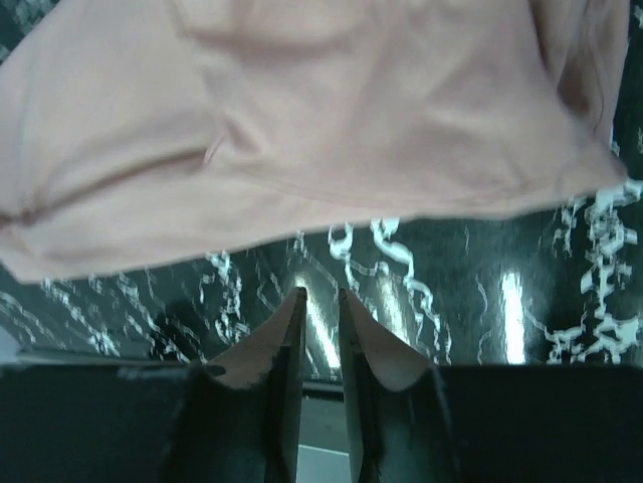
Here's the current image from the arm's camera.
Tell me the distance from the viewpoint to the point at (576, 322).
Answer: The depth is 288 mm.
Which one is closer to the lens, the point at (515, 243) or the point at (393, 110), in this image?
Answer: Should be the point at (393, 110).
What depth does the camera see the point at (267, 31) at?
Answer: Maybe 219 mm.
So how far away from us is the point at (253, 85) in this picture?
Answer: 234 mm or so.
